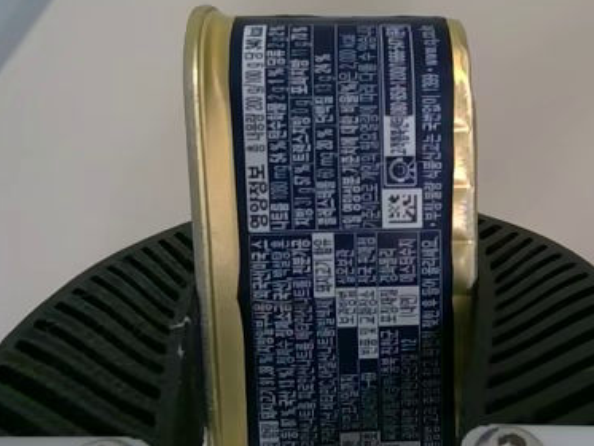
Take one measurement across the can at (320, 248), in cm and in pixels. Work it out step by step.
True size ≈ 4.7 cm
Edge pixels: (196, 256), (476, 240)
Size in pixels = sqrt((476 - 196)^2 + (256 - 240)^2) = 280 px
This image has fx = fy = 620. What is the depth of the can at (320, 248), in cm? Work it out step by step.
Distance from the camera = focal length * true size / size in pixels = 620 * 4.7 / 280 = 10.4 cm
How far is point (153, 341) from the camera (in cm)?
9.5
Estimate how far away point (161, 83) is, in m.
0.352
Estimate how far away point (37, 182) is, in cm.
35.9
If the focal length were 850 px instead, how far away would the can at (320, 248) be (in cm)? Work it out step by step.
Distance from the camera = focal length * true size / size in pixels = 850 * 4.7 / 280 = 14.3 cm
